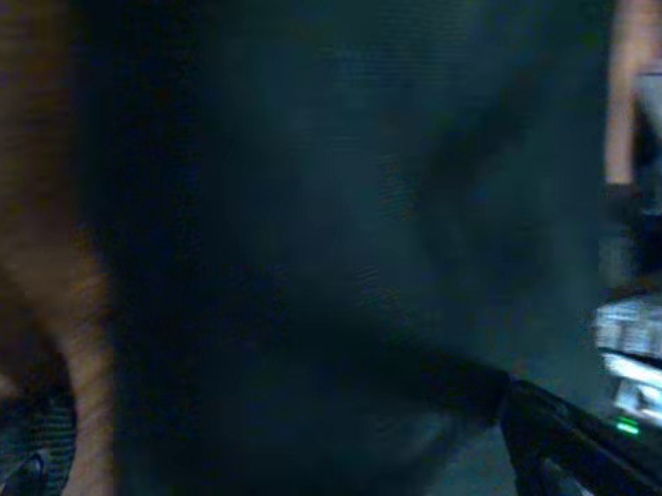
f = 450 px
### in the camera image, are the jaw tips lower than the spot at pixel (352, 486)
No.

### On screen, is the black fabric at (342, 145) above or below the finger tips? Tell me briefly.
In the 2D image, the black fabric at (342, 145) is above the finger tips.

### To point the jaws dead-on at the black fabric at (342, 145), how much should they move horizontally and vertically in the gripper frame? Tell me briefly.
15 mm right and 44 mm up.

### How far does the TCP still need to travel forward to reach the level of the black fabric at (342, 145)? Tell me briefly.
About 53 mm along the axis.

